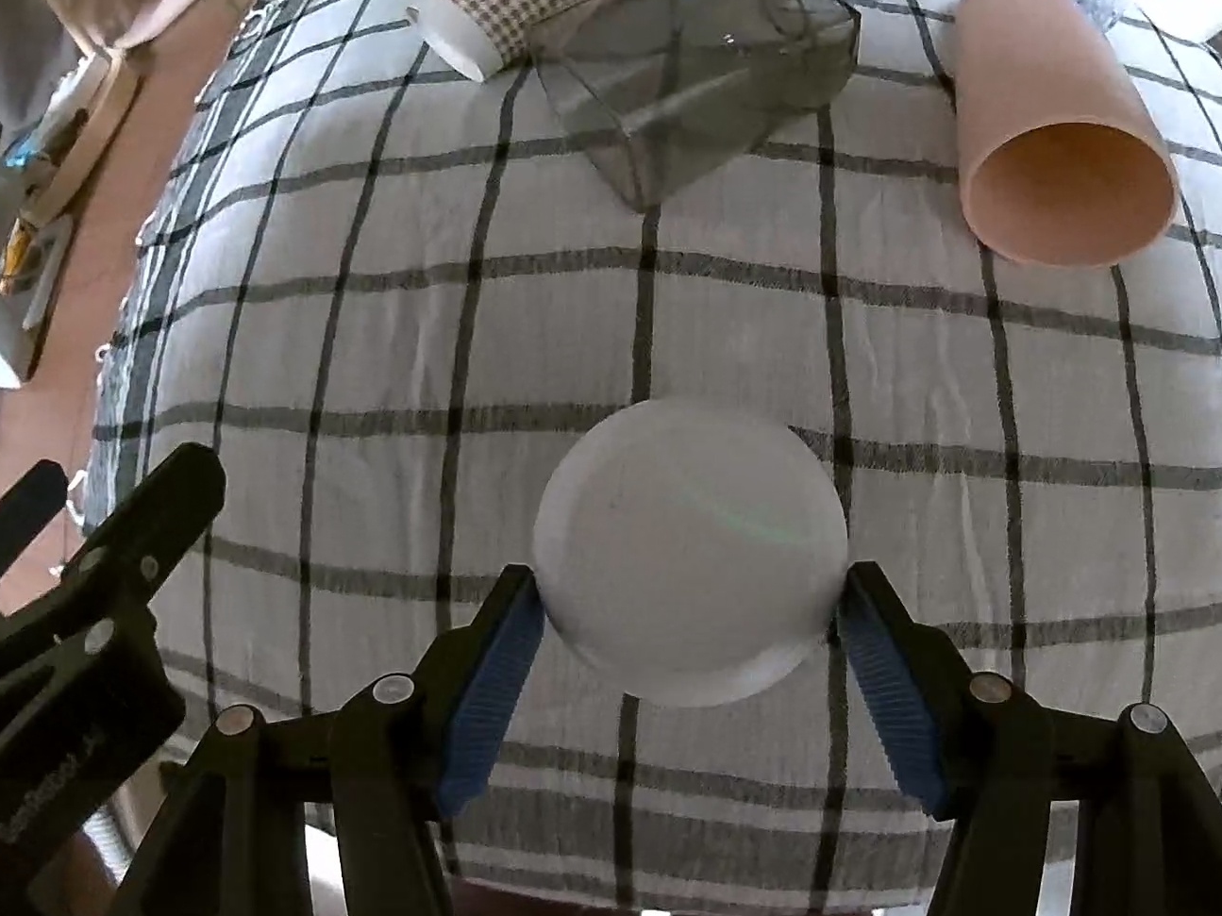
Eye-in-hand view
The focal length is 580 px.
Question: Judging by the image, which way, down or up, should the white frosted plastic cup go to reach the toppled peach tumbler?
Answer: Up.

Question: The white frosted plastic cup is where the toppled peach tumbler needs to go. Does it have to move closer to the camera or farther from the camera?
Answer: Closer.

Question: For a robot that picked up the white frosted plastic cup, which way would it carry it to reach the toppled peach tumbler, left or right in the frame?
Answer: Right.

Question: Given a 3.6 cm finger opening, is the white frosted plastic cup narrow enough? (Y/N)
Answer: N.

